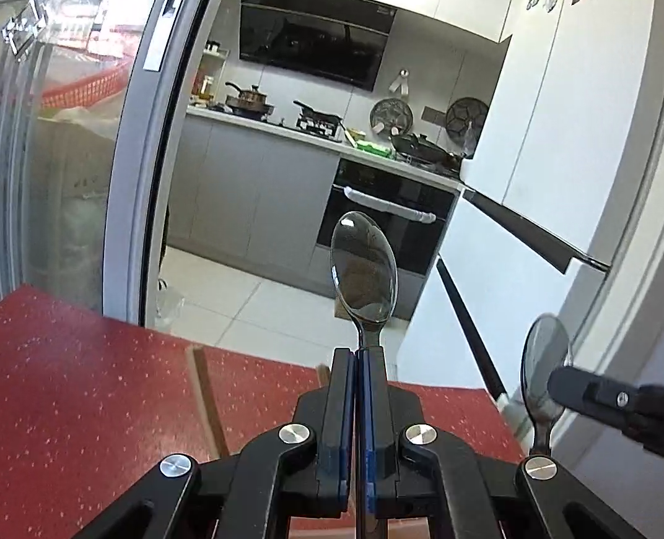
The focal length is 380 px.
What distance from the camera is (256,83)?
6.899 feet

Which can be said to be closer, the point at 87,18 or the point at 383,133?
the point at 87,18

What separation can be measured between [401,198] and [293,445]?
1794 millimetres

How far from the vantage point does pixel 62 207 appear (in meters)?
0.555

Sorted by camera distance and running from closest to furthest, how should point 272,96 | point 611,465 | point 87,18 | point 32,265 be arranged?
point 87,18 → point 611,465 → point 32,265 → point 272,96

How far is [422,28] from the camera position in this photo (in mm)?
1774

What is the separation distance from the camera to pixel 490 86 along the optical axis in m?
1.975

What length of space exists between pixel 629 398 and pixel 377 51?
226.0 centimetres

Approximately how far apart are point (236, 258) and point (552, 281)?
1660mm

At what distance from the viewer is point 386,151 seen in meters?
1.814

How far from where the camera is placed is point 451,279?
1146mm

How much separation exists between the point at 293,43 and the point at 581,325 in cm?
215.5

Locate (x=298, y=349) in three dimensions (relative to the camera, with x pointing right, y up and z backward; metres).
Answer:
(-0.138, -0.322, -1.519)

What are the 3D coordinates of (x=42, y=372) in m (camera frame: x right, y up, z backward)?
(-0.327, -0.117, -0.327)

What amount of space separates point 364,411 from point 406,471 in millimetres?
21

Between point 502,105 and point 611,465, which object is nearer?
point 611,465

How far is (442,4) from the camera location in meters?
1.524

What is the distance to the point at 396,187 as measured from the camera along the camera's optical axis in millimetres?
1780

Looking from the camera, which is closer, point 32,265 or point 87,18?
point 87,18

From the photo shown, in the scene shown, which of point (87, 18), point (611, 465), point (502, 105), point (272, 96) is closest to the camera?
point (87, 18)

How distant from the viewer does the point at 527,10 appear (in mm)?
950

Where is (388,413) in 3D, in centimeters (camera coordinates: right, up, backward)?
(1.3, -3.5, -8.8)

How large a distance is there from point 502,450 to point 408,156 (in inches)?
61.85
